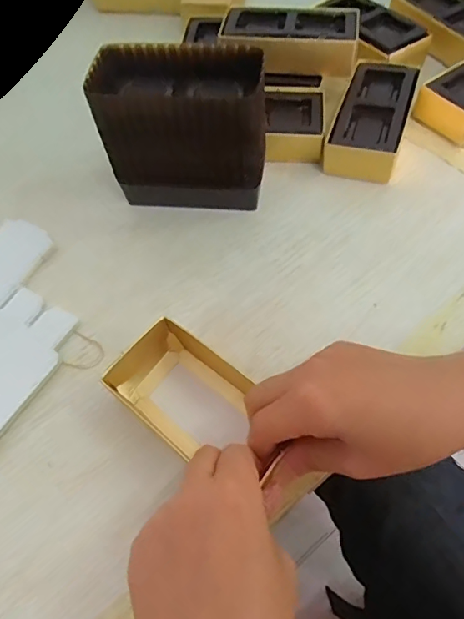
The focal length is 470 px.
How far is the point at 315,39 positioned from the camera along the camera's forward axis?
388 millimetres

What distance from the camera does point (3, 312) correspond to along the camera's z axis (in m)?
0.341

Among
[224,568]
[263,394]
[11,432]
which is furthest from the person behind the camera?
[11,432]

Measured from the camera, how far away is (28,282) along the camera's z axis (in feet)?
1.163

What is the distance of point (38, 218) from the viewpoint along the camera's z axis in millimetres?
382

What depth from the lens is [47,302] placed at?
34.5 cm

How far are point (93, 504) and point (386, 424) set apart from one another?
0.561 feet

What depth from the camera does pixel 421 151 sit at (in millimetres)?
400

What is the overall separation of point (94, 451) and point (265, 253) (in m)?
0.182

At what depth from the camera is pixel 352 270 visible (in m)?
0.342

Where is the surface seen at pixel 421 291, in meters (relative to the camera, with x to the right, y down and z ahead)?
(0.133, -0.013, 0.333)

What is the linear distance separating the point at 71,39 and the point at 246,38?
29.4cm

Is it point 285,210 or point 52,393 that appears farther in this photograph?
point 285,210

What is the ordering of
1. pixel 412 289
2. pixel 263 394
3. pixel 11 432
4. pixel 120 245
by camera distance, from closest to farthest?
pixel 263 394, pixel 11 432, pixel 412 289, pixel 120 245

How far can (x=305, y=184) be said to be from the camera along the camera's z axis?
0.392 metres

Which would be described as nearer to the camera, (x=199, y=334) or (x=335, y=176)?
(x=199, y=334)

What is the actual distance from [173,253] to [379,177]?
0.177 m

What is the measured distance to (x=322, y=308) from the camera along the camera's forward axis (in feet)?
1.068

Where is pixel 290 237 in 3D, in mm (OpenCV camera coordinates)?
(45, -55, 364)

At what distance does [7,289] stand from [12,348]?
0.169 feet

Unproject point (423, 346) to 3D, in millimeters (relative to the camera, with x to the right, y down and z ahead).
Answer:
(125, 24, 310)

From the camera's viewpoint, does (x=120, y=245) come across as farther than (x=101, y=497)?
Yes

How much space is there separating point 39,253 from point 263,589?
0.286 m
